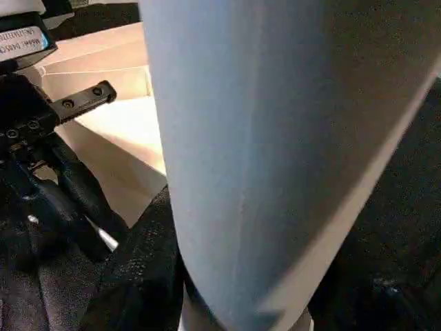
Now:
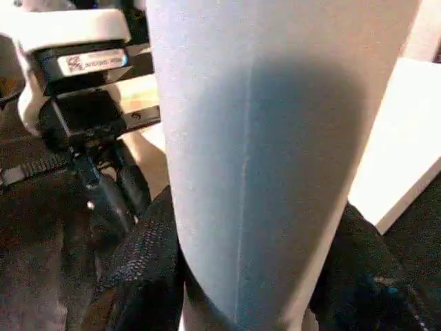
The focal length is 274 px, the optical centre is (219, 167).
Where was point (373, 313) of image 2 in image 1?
on the gripper
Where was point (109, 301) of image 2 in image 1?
on the gripper
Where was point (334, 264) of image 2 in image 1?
on the gripper
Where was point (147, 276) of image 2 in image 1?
on the gripper
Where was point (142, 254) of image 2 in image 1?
on the gripper
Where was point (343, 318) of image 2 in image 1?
on the gripper
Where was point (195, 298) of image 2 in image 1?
on the gripper
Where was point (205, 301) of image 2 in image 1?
on the gripper
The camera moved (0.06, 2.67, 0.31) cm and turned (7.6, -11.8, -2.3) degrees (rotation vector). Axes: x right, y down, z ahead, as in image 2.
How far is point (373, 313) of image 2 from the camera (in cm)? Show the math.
In image 1: it moves with the camera, so can't triangulate
Depth by eye ≈ 6.2 cm
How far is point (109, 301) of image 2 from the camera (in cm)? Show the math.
In image 1: it moves with the camera, so can't triangulate
Depth by eye ≈ 5.7 cm
